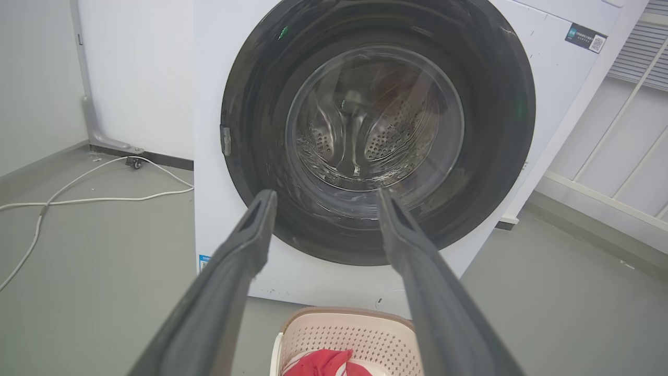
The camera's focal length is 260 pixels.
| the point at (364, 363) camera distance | 57cm |
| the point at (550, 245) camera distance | 123cm |
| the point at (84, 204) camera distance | 83cm |
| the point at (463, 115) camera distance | 41cm |
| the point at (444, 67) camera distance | 37cm |
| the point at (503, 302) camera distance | 85cm |
